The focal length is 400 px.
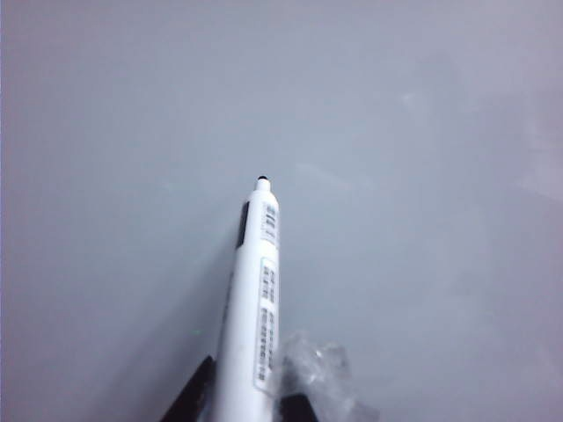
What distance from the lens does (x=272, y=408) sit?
3.11 inches

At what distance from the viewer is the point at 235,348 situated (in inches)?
3.66
